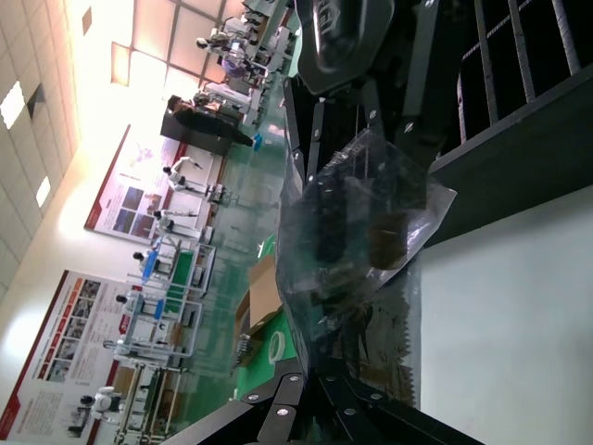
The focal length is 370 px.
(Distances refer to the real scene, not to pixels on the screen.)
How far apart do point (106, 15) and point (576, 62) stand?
9370mm

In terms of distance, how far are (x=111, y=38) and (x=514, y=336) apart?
9.657m

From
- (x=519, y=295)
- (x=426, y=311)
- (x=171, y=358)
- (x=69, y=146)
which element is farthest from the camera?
(x=69, y=146)

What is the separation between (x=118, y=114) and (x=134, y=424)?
656.4cm

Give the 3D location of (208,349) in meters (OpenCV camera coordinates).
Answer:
(-1.248, 1.881, 5.319)

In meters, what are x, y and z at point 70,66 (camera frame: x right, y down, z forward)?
(-4.117, -2.849, 6.633)

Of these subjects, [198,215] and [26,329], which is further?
[198,215]

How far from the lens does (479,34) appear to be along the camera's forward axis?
0.436 m

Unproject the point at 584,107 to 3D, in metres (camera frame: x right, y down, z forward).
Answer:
(0.243, -0.095, 0.301)

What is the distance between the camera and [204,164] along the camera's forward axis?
864.6 cm

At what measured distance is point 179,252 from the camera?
6821mm

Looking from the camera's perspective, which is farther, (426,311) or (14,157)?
(14,157)

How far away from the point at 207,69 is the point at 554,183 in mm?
9177

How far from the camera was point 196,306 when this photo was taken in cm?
664.6

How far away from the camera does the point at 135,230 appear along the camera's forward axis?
781.2cm

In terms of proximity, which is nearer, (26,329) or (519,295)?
(519,295)

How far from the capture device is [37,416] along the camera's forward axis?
617.8 centimetres

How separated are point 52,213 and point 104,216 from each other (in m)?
0.939

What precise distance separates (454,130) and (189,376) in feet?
20.889

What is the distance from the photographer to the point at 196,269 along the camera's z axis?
6.928 metres

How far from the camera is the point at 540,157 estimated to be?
0.363 m

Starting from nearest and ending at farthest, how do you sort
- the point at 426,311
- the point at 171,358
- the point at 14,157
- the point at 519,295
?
the point at 519,295 < the point at 426,311 < the point at 14,157 < the point at 171,358

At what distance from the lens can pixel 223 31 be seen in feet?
18.891
